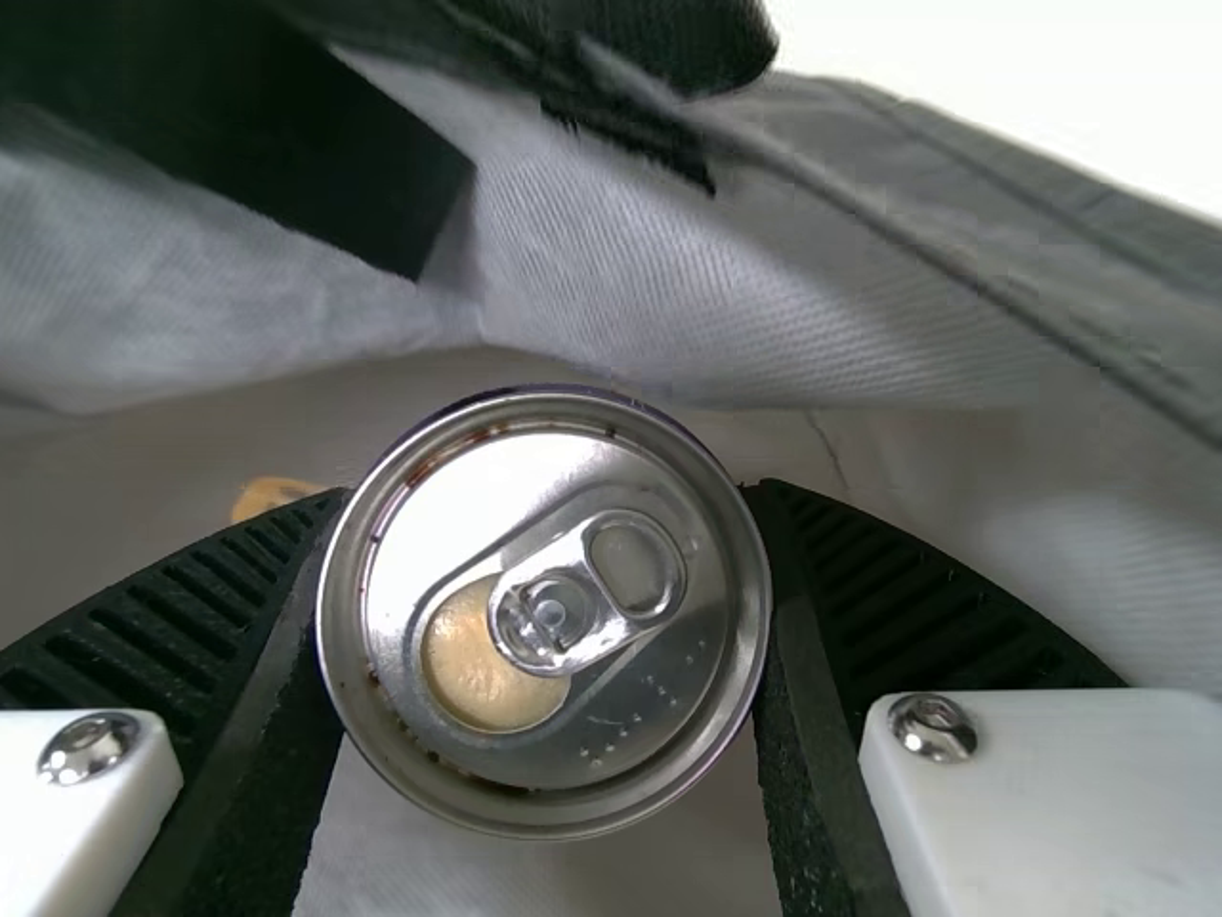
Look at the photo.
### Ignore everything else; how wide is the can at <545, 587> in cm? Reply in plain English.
The real width of the can at <545, 587> is roughly 5.5cm.

